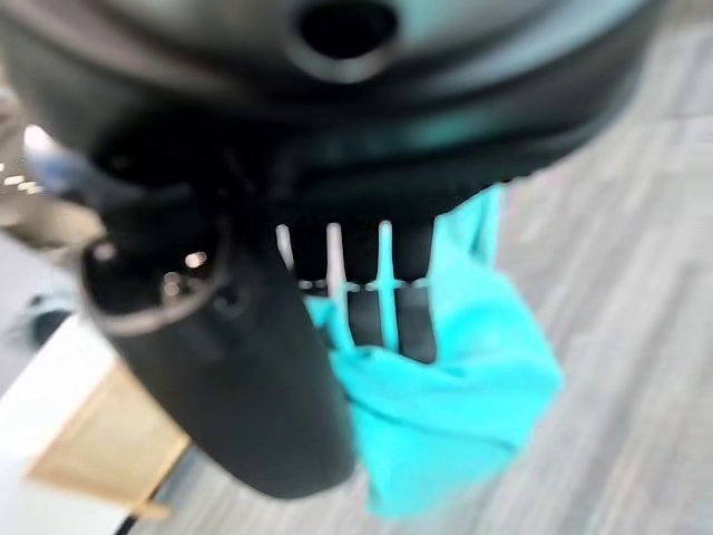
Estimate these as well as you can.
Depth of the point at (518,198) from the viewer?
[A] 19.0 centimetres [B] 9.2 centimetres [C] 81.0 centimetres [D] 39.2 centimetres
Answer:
C
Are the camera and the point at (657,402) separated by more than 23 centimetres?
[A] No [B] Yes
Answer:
B
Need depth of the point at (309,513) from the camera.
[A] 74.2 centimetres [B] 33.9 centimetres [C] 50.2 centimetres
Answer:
A
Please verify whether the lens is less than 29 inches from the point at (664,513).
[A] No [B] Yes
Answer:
B
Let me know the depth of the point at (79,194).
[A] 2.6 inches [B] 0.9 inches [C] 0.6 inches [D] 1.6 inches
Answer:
A
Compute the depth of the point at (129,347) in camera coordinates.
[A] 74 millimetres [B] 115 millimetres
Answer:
A
